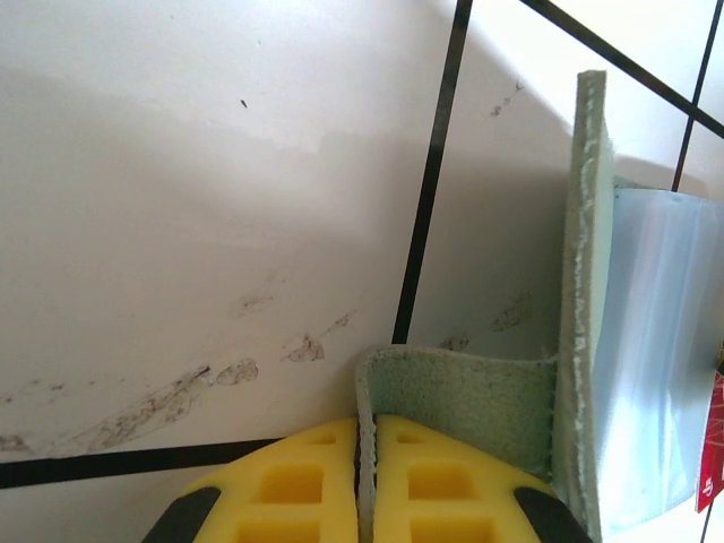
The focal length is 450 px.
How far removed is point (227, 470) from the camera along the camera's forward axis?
0.07 m

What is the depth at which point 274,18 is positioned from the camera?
7.0 cm

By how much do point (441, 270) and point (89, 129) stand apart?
68 mm

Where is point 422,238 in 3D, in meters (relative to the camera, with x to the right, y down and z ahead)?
(0.013, -0.007, 0.093)

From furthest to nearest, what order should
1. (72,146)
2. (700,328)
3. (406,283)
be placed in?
(700,328)
(406,283)
(72,146)

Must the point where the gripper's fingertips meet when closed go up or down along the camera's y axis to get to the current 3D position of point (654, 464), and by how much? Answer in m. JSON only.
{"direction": "down", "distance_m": 0.021}

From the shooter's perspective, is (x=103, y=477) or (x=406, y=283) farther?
(x=406, y=283)

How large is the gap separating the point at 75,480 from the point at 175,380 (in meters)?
0.02

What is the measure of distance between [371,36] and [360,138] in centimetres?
1.8

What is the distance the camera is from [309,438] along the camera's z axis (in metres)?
0.08

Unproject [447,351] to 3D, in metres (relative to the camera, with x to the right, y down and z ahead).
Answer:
(0.019, 0.017, 0.097)

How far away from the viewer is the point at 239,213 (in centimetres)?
7.3

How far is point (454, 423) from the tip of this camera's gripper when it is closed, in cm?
1.9

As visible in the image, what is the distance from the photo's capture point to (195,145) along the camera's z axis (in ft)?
0.22

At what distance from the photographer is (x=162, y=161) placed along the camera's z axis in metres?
0.07

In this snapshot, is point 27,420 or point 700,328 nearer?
point 27,420

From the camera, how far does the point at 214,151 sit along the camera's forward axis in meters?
0.07

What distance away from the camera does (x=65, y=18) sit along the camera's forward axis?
5.7 cm

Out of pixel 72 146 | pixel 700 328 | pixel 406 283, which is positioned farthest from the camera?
pixel 700 328

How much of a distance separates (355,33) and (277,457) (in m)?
0.07

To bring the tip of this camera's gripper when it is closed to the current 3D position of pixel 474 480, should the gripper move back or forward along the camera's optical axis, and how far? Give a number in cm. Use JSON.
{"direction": "back", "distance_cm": 2.8}

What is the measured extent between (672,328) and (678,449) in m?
0.04

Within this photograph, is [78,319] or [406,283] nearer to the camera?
[78,319]

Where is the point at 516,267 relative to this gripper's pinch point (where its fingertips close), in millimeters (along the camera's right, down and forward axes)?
(37, -36, 16)

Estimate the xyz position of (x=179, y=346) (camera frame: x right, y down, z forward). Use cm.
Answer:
(-2.9, 1.2, 7.1)

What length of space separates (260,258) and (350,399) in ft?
0.11

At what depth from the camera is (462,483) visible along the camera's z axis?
6.9cm
